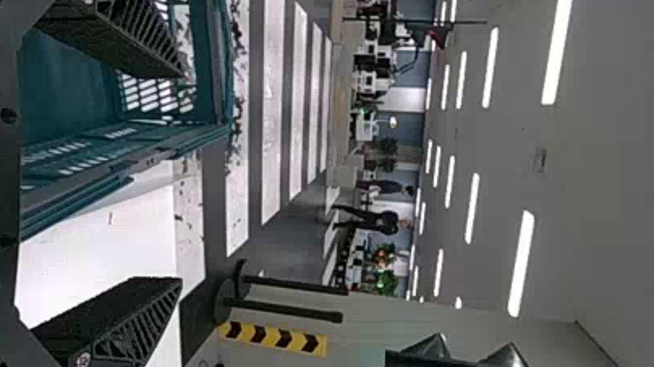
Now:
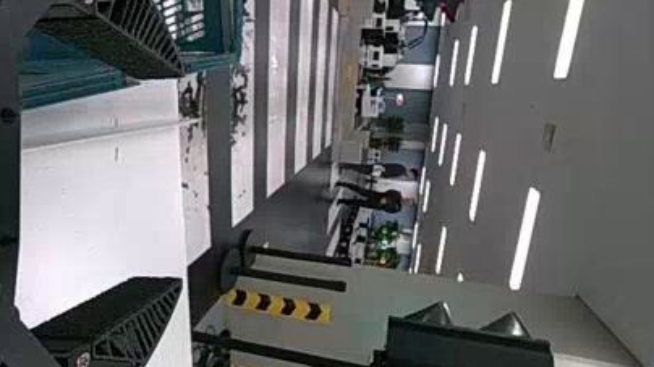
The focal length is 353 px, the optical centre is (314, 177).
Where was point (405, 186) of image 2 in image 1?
[401, 207]
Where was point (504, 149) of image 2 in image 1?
[497, 172]
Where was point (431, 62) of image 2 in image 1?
[423, 85]
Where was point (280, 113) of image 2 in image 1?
[275, 142]
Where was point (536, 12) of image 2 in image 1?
[522, 40]
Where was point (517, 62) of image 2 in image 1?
[506, 87]
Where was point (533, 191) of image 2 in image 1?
[527, 215]
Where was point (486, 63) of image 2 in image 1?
[476, 88]
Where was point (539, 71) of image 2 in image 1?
[529, 97]
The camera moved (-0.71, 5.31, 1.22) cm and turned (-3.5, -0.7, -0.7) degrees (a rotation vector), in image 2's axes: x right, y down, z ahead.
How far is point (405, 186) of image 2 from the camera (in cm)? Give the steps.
Match in image 1: (401, 207)
Lens distortion: small
Without the rotation = (401, 207) rotated by (3.5, 0.7, 0.7) degrees = (405, 187)
Shift in y = 187 - 186 = 1 px, too small to triangulate
Estimated depth ≈ 1271.8 cm
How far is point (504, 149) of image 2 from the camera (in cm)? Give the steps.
Match in image 1: (497, 172)
Lens distortion: small
Without the rotation = (497, 172) rotated by (3.5, 0.7, 0.7) degrees = (503, 153)
Shift in y = 153 - 149 = 4 px, too small to triangulate
Estimated depth ≈ 505.7 cm
